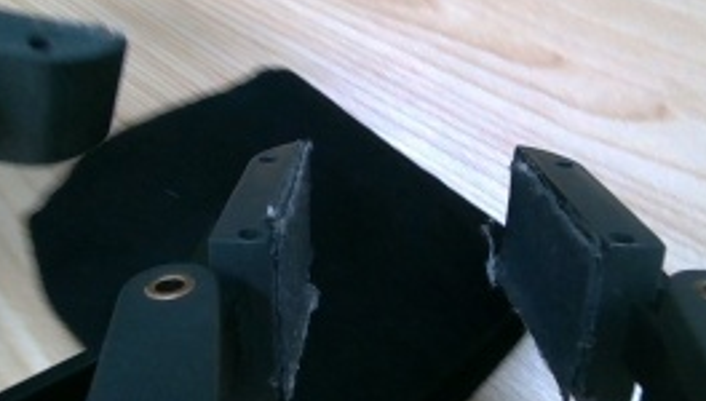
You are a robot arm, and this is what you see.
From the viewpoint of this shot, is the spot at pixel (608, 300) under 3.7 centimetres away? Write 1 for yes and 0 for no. 0
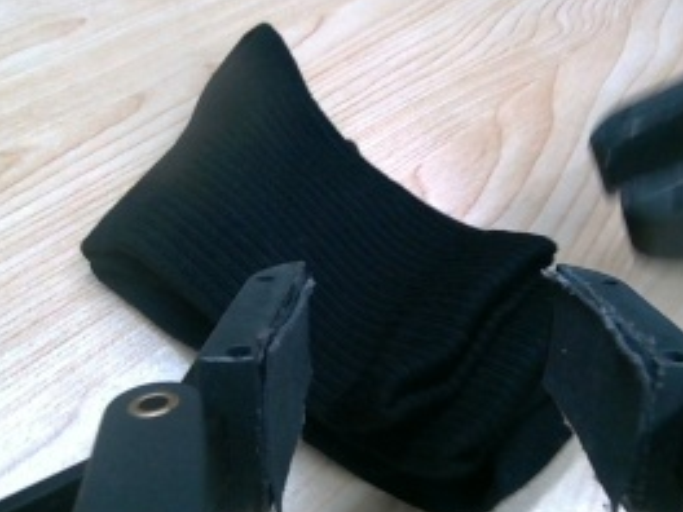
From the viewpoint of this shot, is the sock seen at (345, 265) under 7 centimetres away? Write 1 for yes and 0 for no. 0
